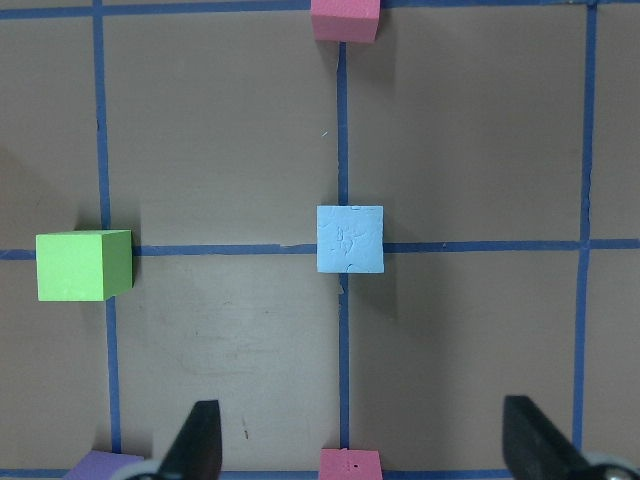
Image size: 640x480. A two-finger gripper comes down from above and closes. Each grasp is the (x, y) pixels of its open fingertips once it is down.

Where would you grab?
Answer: [[307, 237], [389, 237]]

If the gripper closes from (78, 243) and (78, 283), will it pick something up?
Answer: No

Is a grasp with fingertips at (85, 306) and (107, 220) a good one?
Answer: Yes

